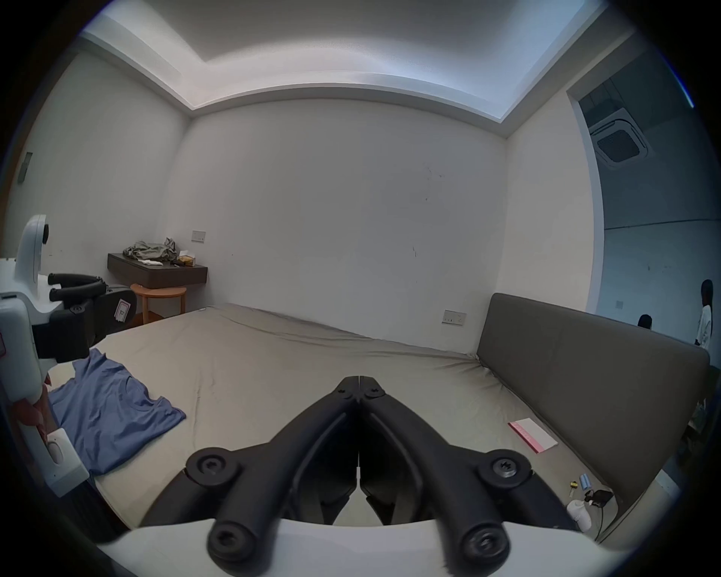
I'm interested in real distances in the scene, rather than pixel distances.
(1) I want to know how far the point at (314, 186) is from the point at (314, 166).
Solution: roughly 164 mm
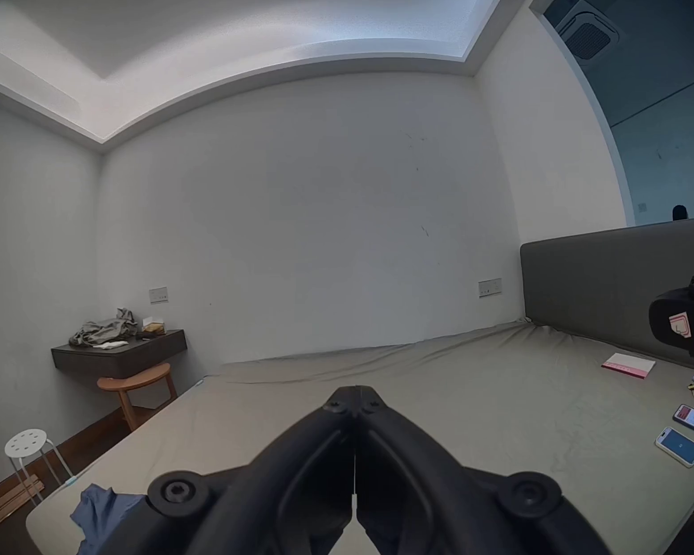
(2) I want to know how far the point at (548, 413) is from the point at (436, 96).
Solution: roughly 1904 mm
